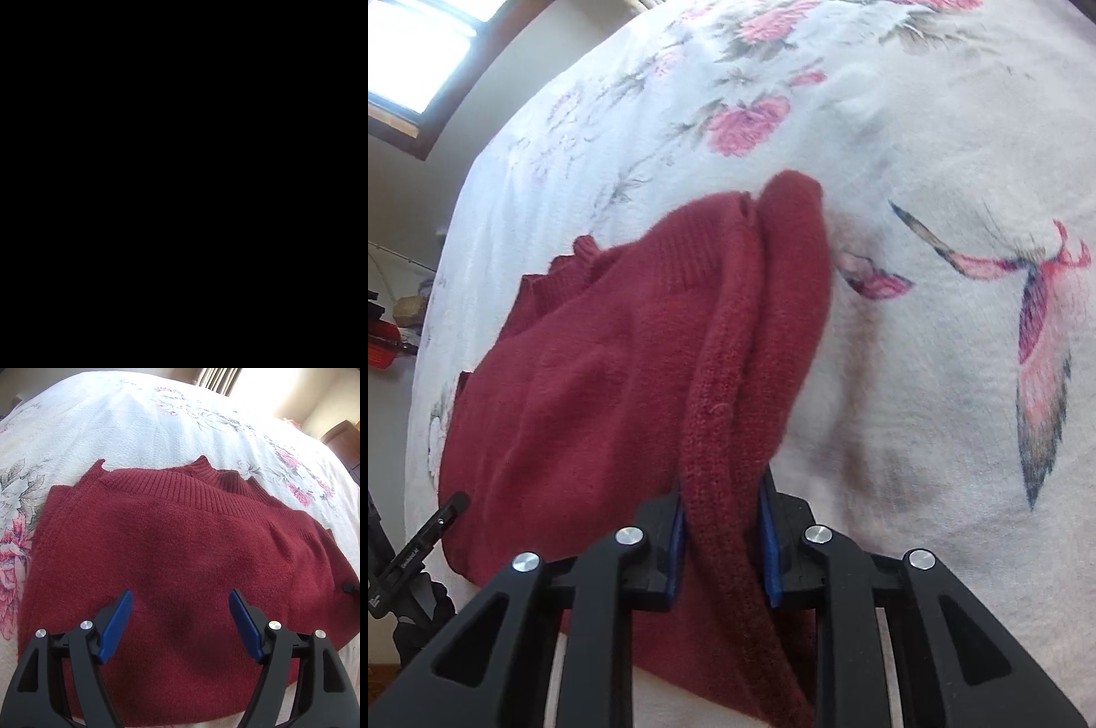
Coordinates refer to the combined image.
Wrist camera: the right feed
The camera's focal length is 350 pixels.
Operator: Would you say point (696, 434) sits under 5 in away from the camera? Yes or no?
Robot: Yes
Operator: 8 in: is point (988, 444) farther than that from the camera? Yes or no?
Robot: No
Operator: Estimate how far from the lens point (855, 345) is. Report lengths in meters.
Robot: 0.145 m
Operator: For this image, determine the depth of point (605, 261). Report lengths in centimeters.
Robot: 25.1 cm
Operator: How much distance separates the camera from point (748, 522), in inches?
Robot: 3.7 in
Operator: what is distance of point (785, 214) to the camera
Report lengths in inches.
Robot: 5.9 in
